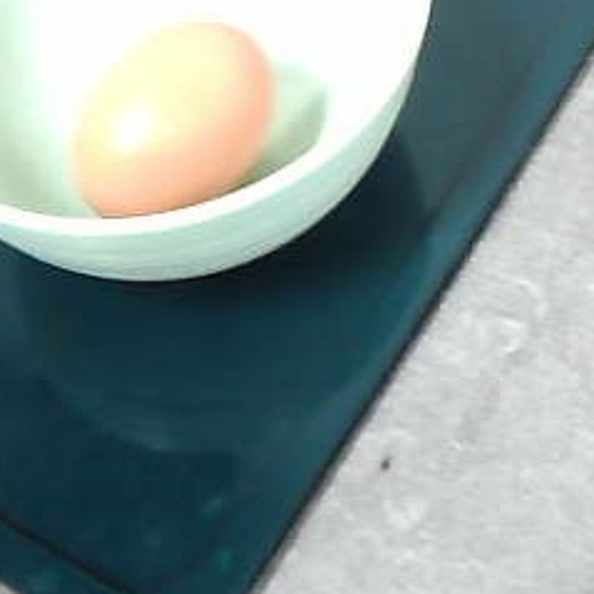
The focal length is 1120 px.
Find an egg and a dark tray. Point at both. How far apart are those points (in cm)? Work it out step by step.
Egg: pixel (172, 125), depth ≈ 26.6 cm
Dark tray: pixel (118, 448), depth ≈ 27.7 cm
Offset across the image ≈ 7.8 cm
Depth offset = 27.7 - 26.6 = 1.1 cm
Distance = √(offset across the image² + depth offset²) = √(7.8² + 1.1²) = 7.9 cm
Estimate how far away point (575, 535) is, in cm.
25.8
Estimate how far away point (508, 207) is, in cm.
29.9
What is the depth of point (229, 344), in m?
0.287
